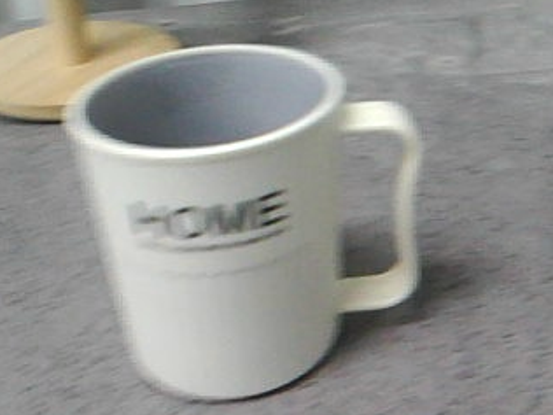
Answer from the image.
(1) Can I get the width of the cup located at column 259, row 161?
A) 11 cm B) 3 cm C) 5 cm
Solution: A
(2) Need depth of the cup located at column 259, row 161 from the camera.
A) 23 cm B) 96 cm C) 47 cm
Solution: A
